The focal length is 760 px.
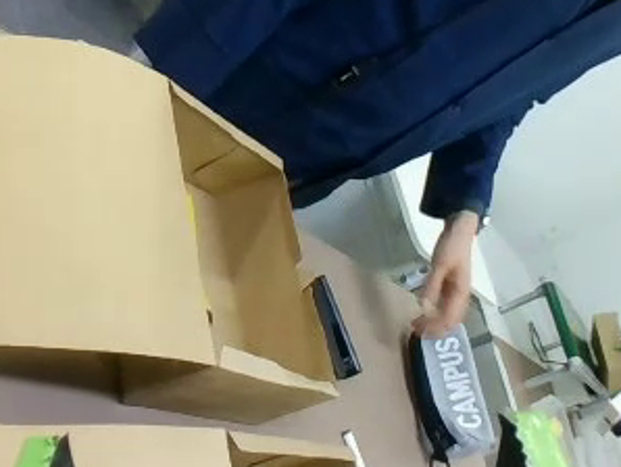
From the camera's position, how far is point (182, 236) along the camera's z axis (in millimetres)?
509

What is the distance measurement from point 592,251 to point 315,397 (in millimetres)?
3302

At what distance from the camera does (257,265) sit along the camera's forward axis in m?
0.71

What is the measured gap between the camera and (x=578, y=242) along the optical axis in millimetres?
3662

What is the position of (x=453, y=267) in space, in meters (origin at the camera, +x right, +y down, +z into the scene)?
(0.201, 0.048, 1.052)

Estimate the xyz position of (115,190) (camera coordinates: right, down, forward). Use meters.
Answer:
(-0.125, -0.028, 0.474)

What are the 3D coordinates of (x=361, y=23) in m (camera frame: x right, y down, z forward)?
(0.059, -0.236, 0.830)

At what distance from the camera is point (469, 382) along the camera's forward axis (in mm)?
1096

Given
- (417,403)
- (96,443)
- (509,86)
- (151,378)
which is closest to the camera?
(96,443)

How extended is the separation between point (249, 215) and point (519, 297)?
1630 millimetres

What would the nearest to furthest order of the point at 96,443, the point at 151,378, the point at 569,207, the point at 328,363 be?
the point at 96,443 → the point at 151,378 → the point at 328,363 → the point at 569,207

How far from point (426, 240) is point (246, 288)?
0.84m

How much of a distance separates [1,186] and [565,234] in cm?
361.7

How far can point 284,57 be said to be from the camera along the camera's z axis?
0.87 m

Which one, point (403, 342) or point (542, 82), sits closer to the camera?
point (542, 82)

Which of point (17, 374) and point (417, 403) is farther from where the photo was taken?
point (417, 403)

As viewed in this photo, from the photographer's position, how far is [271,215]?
0.71 metres

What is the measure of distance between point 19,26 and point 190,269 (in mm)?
1592

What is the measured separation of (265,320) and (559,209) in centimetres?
322.1

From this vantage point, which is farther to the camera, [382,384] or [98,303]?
[382,384]

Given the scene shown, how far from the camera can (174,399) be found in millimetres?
538

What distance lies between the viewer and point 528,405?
6.896 feet

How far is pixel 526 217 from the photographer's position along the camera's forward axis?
3679 mm
